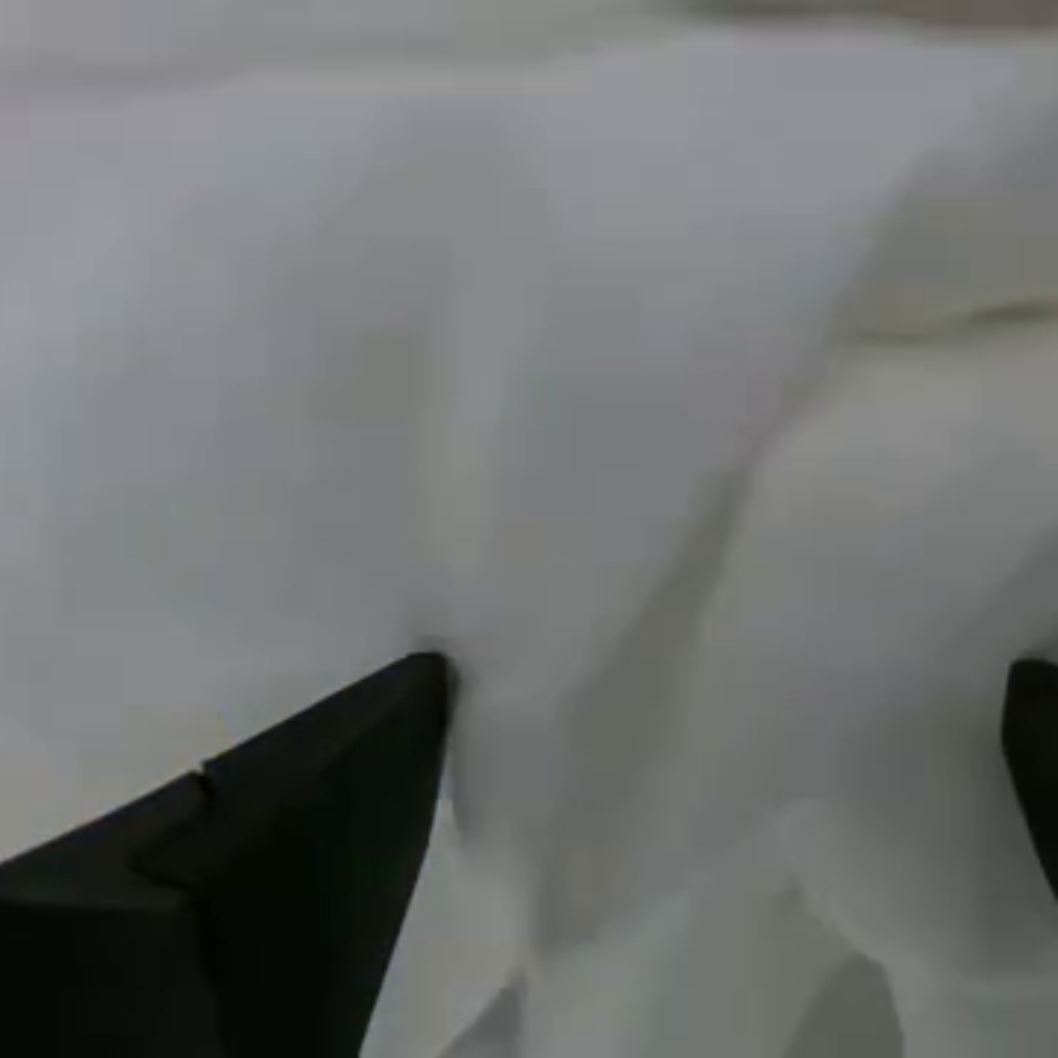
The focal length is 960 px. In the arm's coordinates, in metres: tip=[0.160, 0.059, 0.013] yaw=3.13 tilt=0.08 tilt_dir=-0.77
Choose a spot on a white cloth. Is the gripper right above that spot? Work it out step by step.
White cloth: pixel (586, 739)
Going straight down, the gripper lands at: (732, 696)
Error right in the image ≈ -0.017 m
Error up in the image ≈ -0.007 m
Image right, in the arm's axes = (cos(yaw), sin(yaw)) = (cos(3.13), sin(3.13)) = (-1.000, 0.012)
Image up, in the arm's axes = (-sin(yaw), cos(yaw)) = (-0.012, -1.000)
Move = error right × image right + error up × image up = -0.017 × (-1.000, 0.012) + (-0.007) × (-0.012, -1.000) = (0.017, 0.007) m
New position = tip + move = (0.160, 0.059) + (0.017, 0.007) = (0.177, 0.066) m
Distance to move = √(0.017² + 0.007²) = 0.018 m
Lined up (within 0.02 m)? 0.018 < 0.02, so yes
